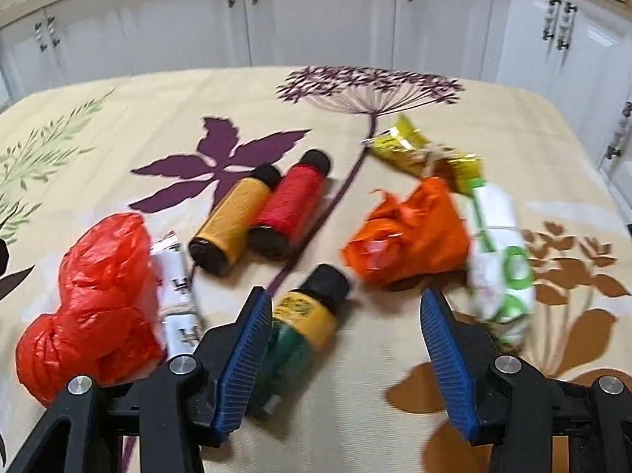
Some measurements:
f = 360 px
Q1. Measure the straight-line distance from the white-green wrapper at pixel <500, 273> to the orange bag at pixel <419, 236>.
A) 2.6 cm B) 7.6 cm C) 3.7 cm D) 5.3 cm
A1. C)

Q2. Figure out the length of the orange bag at pixel <419, 236>.
A) 3.6 cm B) 5.3 cm
A2. B)

Q3. What gripper opening do I need for the orange bag at pixel <419, 236>?
A) 14.5 cm B) 3.8 cm C) 28.3 cm D) 7.4 cm
A3. B)

Q4. Please tell me the depth of the orange bag at pixel <419, 236> as seen from the camera.
A) 5.8 cm B) 14.7 cm C) 9.3 cm
A4. B)

